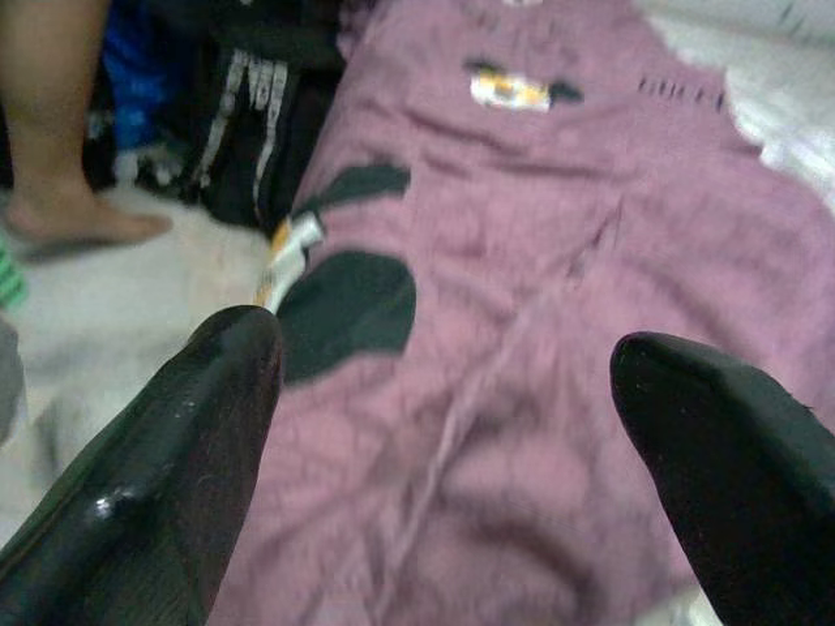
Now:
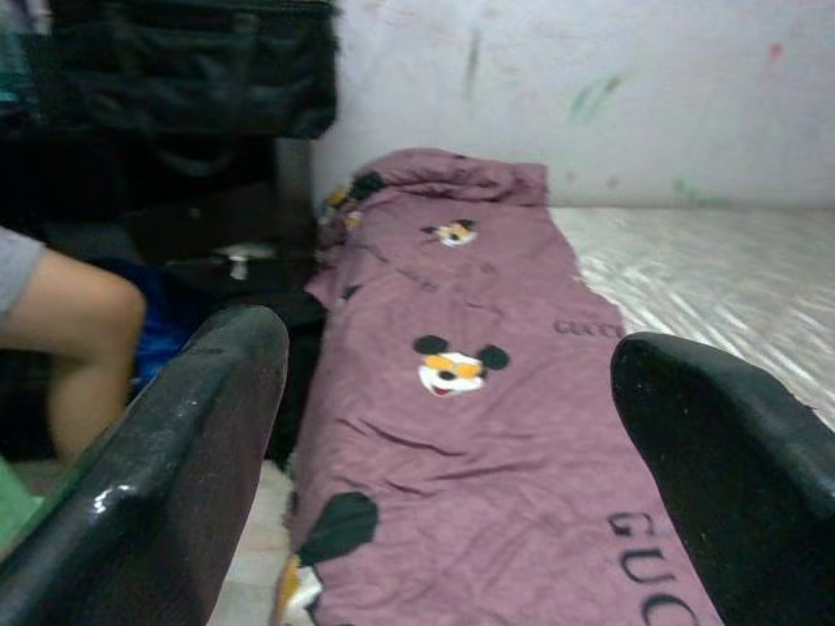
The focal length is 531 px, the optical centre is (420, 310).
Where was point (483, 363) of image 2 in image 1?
[550, 94]
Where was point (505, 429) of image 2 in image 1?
[578, 145]
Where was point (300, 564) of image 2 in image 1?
[299, 222]
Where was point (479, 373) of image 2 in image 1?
[545, 101]
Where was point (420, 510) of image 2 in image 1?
[469, 186]
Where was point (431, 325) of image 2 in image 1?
[486, 54]
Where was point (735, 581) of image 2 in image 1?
on the gripper
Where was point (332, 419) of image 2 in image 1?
[354, 109]
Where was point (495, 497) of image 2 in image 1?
[568, 194]
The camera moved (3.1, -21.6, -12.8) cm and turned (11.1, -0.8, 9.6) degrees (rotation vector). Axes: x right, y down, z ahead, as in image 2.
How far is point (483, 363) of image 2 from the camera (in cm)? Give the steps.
Same point in image 1: (550, 94)
Lens distortion: small
Corrected for the turn = (550, 94) rotated by (-11.1, 0.8, -9.6) degrees = (522, 188)
Disparity in y = 188 - 363 = -175 px
Pixels from centre = 188 - 310 = -122 px
Depth = (focal length * move down - pixels from centre * move ahead) / disparity = (531 * (-21.6) - (-122) * (-12.8)) / (-175) = (-11469.6 - 1561.6) / (-175) = -13031.2 / (-175) = 74.5 cm
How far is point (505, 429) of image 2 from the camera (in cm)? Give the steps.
Same point in image 1: (578, 145)
Lens distortion: small
Corrected for the turn = (578, 145) rotated by (-11.1, 0.8, -9.6) degrees = (559, 229)
Disparity in y = 229 - 429 = -200 px
Pixels from centre = 229 - 310 = -81 px
Depth = (focal length * move down - pixels from centre * move ahead) / disparity = (531 * (-21.6) - (-81) * (-12.8)) / (-200) = (-11469.6 - 1036.8) / (-200) = -12506.4 / (-200) = 62.5 cm
